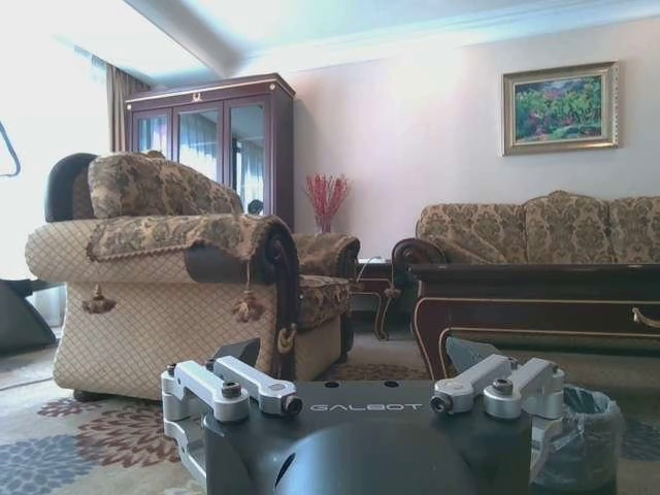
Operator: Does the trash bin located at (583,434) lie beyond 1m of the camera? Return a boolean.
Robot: false
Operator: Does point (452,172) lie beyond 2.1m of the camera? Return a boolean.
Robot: true
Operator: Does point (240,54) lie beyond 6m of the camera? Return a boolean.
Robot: false
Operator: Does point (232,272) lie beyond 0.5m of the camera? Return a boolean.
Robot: true
